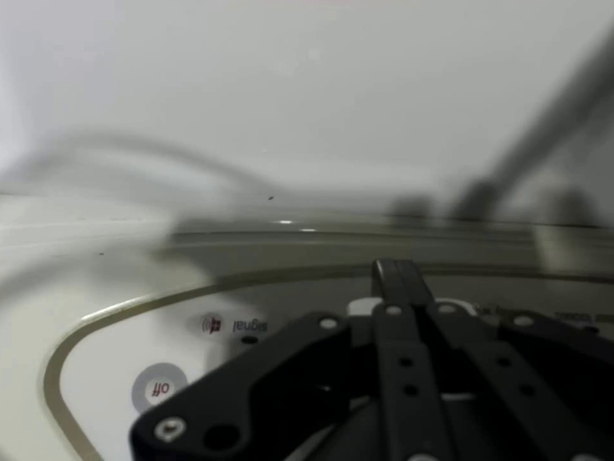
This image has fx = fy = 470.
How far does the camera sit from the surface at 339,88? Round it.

17 cm

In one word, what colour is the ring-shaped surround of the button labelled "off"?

Grey

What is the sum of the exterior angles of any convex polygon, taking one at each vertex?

The exterior angles of any convex polygon sum to 360 degrees.

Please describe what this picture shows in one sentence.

A black mechanical gripper is positioned over a pale appliance control panel with upside-down labels, beside a glossy white surface bearing shadows or reflections.

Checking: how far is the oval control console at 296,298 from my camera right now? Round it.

18 cm

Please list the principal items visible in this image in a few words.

Black gripper, control panel, glossy white surface

